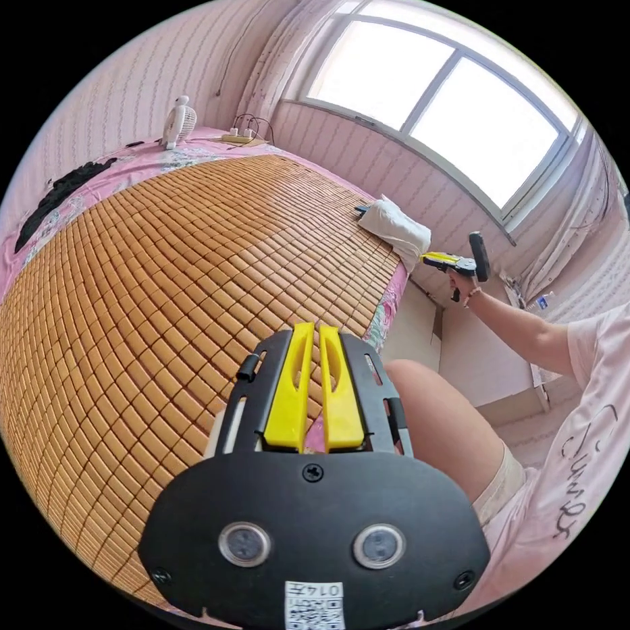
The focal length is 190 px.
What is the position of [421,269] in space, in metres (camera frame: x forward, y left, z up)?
(1.620, -1.010, 0.440)

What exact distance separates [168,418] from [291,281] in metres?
0.32

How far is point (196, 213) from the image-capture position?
0.40 metres

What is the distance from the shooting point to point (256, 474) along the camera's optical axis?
4.2cm

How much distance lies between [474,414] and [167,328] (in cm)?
50.6

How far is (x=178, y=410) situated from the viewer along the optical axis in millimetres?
188

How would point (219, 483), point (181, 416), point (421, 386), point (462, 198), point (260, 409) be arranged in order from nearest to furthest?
point (219, 483)
point (260, 409)
point (181, 416)
point (421, 386)
point (462, 198)

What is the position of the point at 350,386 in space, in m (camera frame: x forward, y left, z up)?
(0.079, -0.015, -0.031)

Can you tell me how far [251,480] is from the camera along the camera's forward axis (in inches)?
1.59

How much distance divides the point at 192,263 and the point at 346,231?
0.46m

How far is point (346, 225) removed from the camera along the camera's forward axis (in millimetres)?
608

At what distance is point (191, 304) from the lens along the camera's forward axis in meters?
0.28

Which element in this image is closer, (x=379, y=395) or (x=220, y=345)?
(x=379, y=395)

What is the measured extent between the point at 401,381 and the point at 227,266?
371mm

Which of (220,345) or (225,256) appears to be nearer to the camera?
(220,345)

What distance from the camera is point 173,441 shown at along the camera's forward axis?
6.48 inches

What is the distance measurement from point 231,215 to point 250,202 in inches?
3.87

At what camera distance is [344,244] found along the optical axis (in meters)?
0.53

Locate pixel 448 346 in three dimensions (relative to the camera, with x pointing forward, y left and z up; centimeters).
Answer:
(132.8, -110.4, -25.1)

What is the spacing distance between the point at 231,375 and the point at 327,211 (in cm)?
60.8

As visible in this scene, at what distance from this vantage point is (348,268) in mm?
472

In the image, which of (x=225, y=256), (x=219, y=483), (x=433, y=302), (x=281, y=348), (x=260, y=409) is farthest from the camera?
(x=433, y=302)
